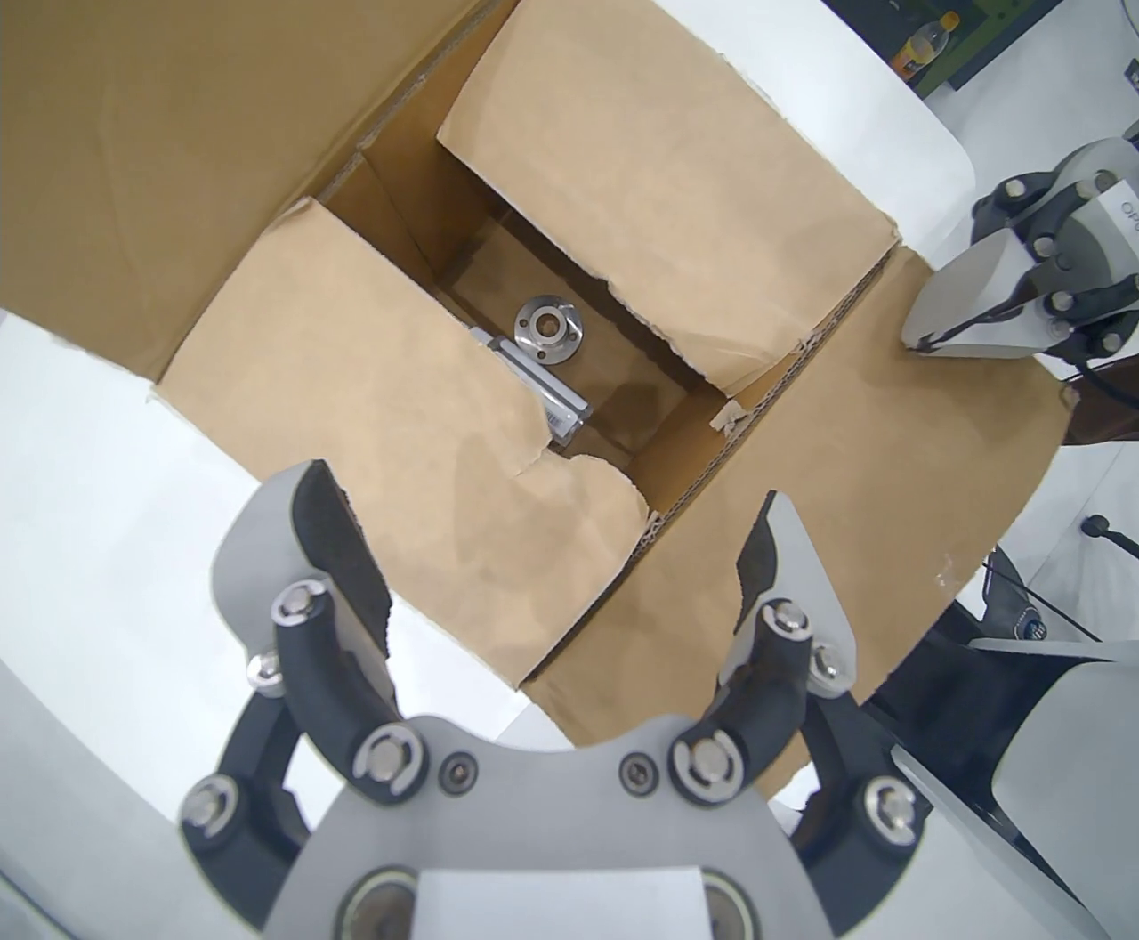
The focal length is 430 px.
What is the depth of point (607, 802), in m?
0.054
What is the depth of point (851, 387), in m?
0.191
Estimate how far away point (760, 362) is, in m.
0.230
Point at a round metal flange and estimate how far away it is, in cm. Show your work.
Pixel: (549, 328)
Edge pixels: (521, 308), (577, 350)
Size in pixels = sqrt((577 - 521)**2 + (350 - 308)**2) = 70 px
True size ~ 5.9 cm
Distance = focal length * true size / size in pixels = 430 * 5.9 / 70 = 36.2 cm
